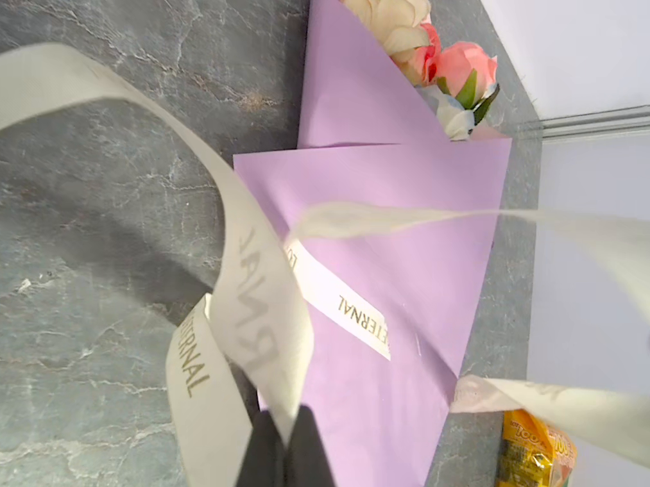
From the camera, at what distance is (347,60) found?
1.001 ft

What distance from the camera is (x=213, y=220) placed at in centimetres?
26.6

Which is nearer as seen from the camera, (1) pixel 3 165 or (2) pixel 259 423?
(2) pixel 259 423

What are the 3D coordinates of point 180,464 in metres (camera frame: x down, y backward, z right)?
(0.117, -0.256, -0.084)

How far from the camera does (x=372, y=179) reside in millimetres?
315

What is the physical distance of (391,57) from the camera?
0.351 m

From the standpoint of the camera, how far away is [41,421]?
0.640ft

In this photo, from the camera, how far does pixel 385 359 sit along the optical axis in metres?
0.362

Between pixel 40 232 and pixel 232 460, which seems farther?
pixel 40 232

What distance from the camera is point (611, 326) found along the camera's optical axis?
78.3 centimetres

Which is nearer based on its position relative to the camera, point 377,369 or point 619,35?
point 377,369

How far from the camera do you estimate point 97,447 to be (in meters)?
0.217

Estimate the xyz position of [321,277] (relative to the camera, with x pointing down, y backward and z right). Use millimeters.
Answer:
(21, -311, -4)

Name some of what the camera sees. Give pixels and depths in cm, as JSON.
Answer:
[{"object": "orange snack bag", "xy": [531, 482], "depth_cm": 64.2}, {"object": "cream printed ribbon", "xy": [345, 309], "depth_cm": 32.9}]

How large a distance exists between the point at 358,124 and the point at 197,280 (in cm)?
15.2

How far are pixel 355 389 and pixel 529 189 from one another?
606mm

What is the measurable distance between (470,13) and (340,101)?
39.5 cm

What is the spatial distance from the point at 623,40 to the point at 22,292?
84.9 cm
